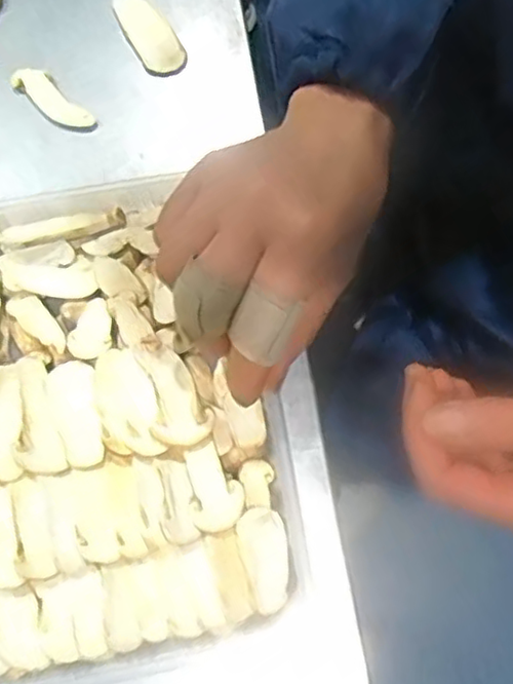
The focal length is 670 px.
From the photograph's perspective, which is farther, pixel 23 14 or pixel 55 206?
pixel 23 14

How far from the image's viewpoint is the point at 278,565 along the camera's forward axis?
1.009ft

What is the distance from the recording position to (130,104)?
384mm

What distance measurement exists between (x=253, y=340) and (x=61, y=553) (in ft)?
0.423

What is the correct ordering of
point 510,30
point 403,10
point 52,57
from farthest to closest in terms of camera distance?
point 52,57, point 403,10, point 510,30

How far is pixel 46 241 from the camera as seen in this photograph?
34.6 cm

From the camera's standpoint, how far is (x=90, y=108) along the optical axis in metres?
0.382

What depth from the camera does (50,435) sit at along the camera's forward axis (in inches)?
12.38

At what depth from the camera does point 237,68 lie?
391 mm

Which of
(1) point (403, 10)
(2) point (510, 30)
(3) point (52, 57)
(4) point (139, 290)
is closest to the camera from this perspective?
(2) point (510, 30)

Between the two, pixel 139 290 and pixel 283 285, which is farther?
pixel 139 290

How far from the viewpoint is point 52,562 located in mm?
299

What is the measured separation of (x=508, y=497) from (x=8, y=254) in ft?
0.869

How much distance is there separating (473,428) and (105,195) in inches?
8.61

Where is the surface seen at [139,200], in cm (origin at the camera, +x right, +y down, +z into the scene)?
(-6.2, -7.5, 35.5)

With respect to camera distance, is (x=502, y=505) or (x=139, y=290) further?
(x=139, y=290)

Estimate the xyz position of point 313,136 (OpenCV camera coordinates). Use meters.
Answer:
(0.025, -0.091, 0.288)

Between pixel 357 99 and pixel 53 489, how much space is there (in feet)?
0.737

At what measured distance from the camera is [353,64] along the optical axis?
0.294m

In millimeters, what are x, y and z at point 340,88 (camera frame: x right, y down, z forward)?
(39, -117, 301)

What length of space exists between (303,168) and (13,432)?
178 millimetres

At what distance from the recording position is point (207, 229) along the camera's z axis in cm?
26.8

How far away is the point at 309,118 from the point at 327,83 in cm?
2.3
